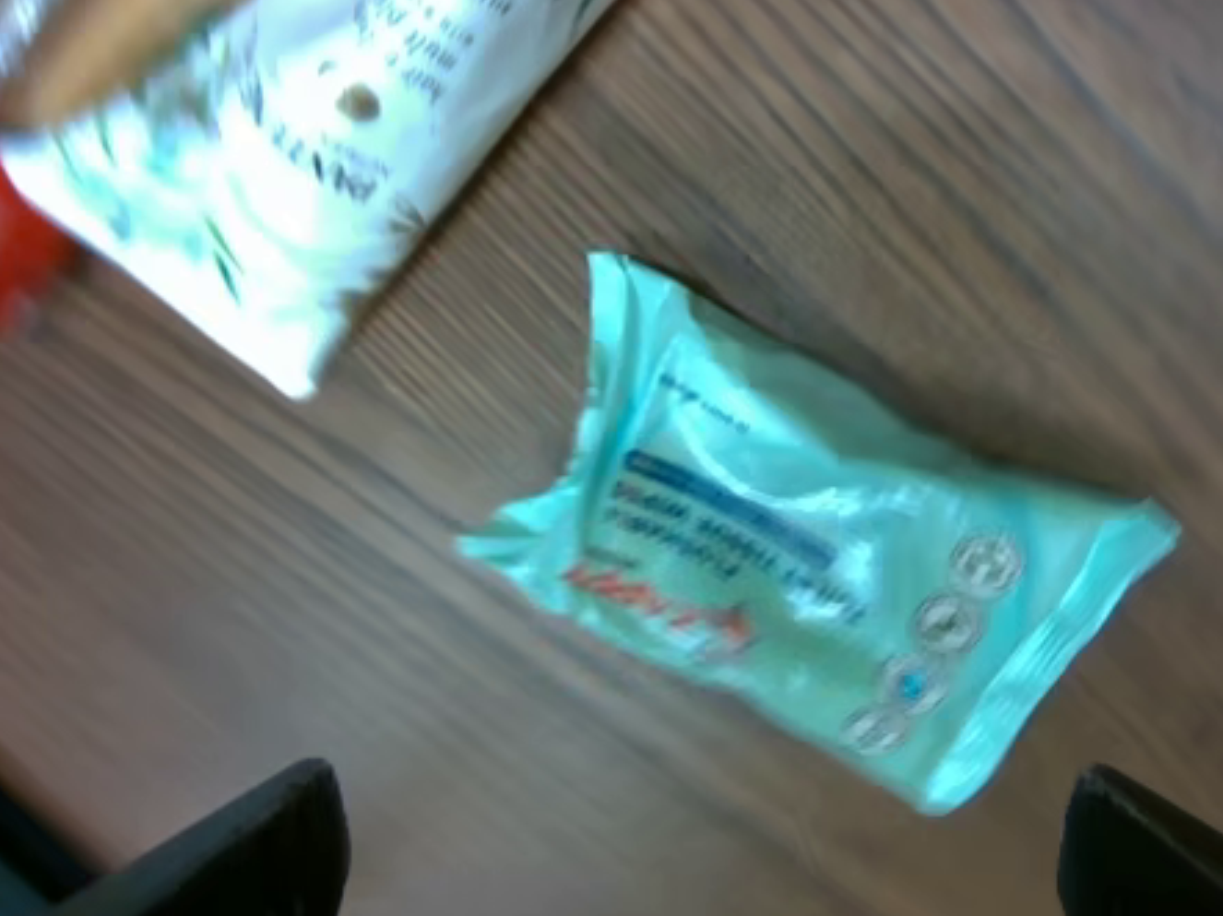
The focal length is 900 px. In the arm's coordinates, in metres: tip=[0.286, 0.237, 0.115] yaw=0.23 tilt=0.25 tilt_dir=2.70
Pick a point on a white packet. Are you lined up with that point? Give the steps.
White packet: pixel (258, 181)
Spot straight below the gripper: (791, 528)
Gap right in the picture: about -0.107 m
Gap up in the picture: about 0.068 m
Picture right, in the arm's axes = (cos(yaw), sin(yaw)) = (cos(0.23), sin(0.23)) = (0.974, 0.228)
Picture up, in the arm's axes = (-sin(yaw), cos(yaw)) = (-0.228, 0.974)
Move = gap right * picture right + gap up * picture up = -0.107 * (0.974, 0.228) + 0.068 * (-0.228, 0.974) = (-0.120, 0.042) m
Target = tip + move = (0.286, 0.237) + (-0.120, 0.042) = (0.166, 0.279) m
Distance to move = sqrt((-0.120)^2 + 0.042^2) = 0.127 m
Lined up (within 0.02 m)? 0.127 >= 0.02, so no
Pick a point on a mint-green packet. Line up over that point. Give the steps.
Mint-green packet: pixel (861, 579)
Spot straight below the gripper: (791, 528)
Gap right in the picture: about 0.014 m
Gap up in the picture: about -0.010 m
Picture right, in the arm's axes = (cos(yaw), sin(yaw)) = (cos(0.23), sin(0.23)) = (0.974, 0.228)
Picture up, in the arm's axes = (-sin(yaw), cos(yaw)) = (-0.228, 0.974)
Move = gap right * picture right + gap up * picture up = 0.014 * (0.974, 0.228) + (-0.010) * (-0.228, 0.974) = (0.016, -0.007) m
Target = tip + move = (0.286, 0.237) + (0.016, -0.007) = (0.302, 0.230) m
Distance to move = sqrt(0.016^2 + (-0.007)^2) = 0.017 m
Already lined up (within 0.02 m)? 0.017 < 0.02, so yes
